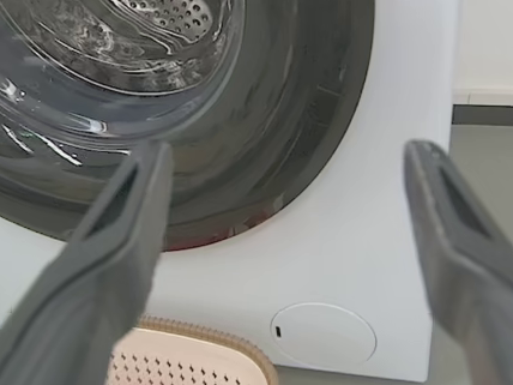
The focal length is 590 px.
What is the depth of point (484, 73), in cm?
106.7
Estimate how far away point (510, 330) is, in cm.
7.3
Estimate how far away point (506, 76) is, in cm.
106.2
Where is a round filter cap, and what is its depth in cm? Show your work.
Pixel: (324, 331)
Edges: (274, 330), (376, 343)
Span in pixels = sqrt((376 - 274)^2 + (343 - 330)^2) = 103 px
Real span ≈ 11.1 cm
Distance = focal length * real span / span in pixels = 590 * 11.1 / 103 = 63.6 cm
